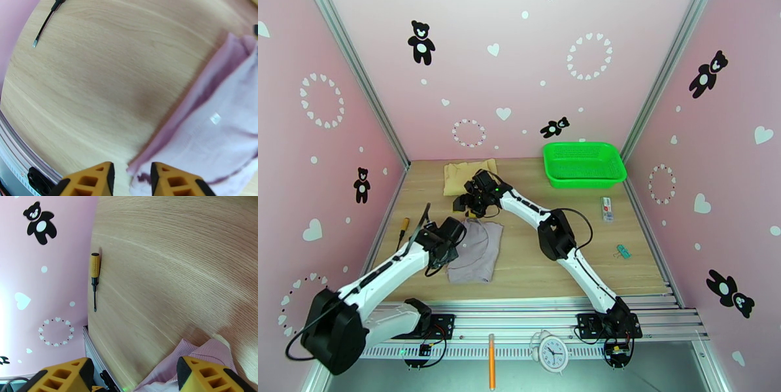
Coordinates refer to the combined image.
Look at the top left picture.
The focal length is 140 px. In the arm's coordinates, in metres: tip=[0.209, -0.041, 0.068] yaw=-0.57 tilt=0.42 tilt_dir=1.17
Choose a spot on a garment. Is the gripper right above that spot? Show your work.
Garment: at (209, 129)
Spot straight below the gripper: (137, 138)
Error right in the picture ≈ 0.090 m
Error up in the picture ≈ 0.009 m
Picture right, in the arm's axes = (cos(yaw), sin(yaw)) = (cos(-0.57), sin(-0.57)) = (0.842, -0.540)
Picture up, in the arm's axes = (-sin(yaw), cos(yaw)) = (0.540, 0.842)
Move = error right · picture right + error up · picture up = 0.090 · (0.842, -0.540) + 0.009 · (0.540, 0.842) = (0.081, -0.041) m
New position = tip + move = (0.209, -0.041) + (0.081, -0.041) = (0.290, -0.082) m
Length of the move = √(0.081² + (-0.041)²) = 0.091 m
Lined up (within 0.02 m)? 0.091 ≥ 0.02, so no
